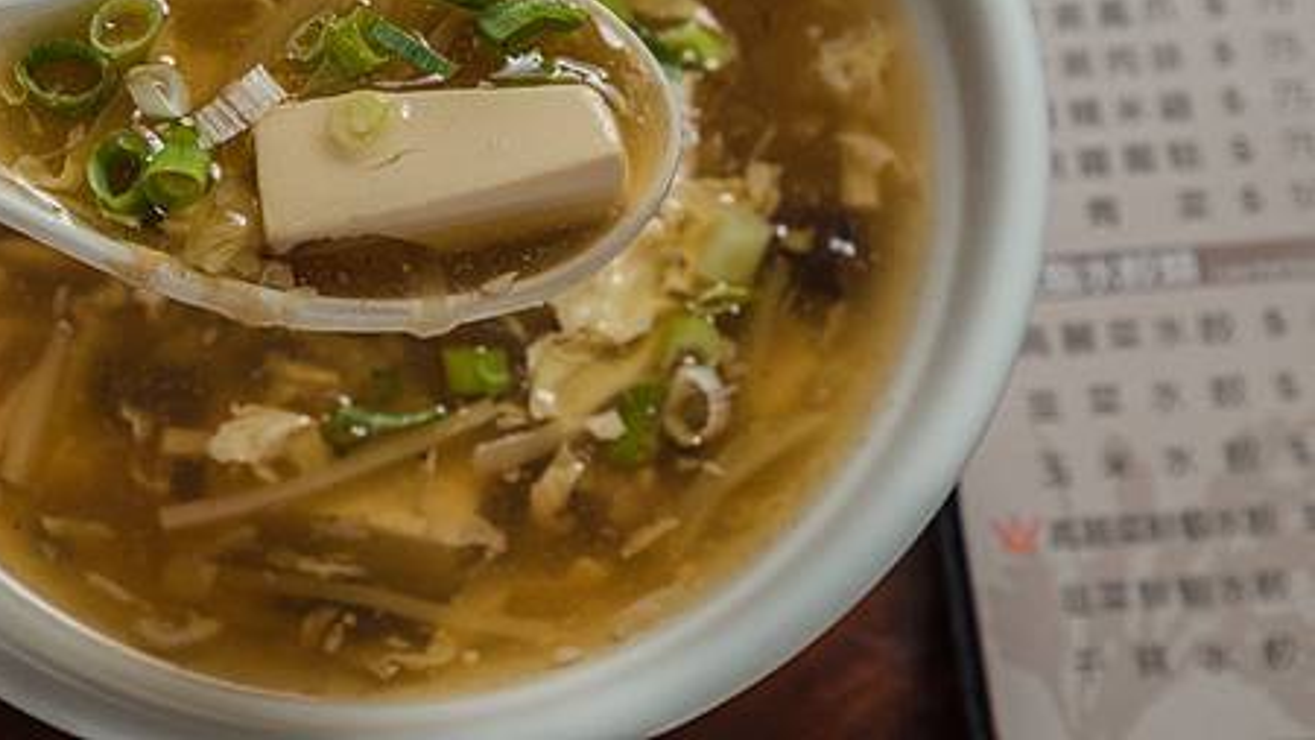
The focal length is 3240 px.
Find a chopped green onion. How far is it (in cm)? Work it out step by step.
Position in the image: (372, 422)
Opposite edges: (322, 431), (445, 413)
Apparent span = sqrt((445 - 322)**2 + (431 - 413)**2) = 124 px
True span ~ 1.4 cm
Distance from the camera = focal length * true span / apparent span = 3240 * 1.4 / 124 = 36.6 cm
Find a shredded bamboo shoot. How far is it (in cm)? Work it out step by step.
Position in the image: (325, 475)
Opposite edges: (162, 527), (498, 413)
Apparent span = sqrt((498 - 162)**2 + (527 - 413)**2) = 355 px
True span ~ 4.0 cm
Distance from the camera = focal length * true span / apparent span = 3240 * 4.0 / 355 = 36.5 cm
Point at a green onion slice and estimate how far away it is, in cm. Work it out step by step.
Position in the image: (527, 19)
Opposite edges: (477, 27), (585, 13)
Apparent span = sqrt((585 - 477)**2 + (27 - 13)**2) = 109 px
True span ~ 1.1 cm
Distance from the camera = focal length * true span / apparent span = 3240 * 1.1 / 109 = 32.7 cm
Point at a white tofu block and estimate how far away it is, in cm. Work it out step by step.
Position in the image: (442, 168)
Opposite edges: (258, 182), (626, 156)
Apparent span = sqrt((626 - 258)**2 + (182 - 156)**2) = 369 px
True span ~ 3.8 cm
Distance from the camera = focal length * true span / apparent span = 3240 * 3.8 / 369 = 33.4 cm
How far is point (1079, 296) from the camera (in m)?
0.41
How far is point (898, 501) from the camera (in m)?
0.35
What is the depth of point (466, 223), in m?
0.33
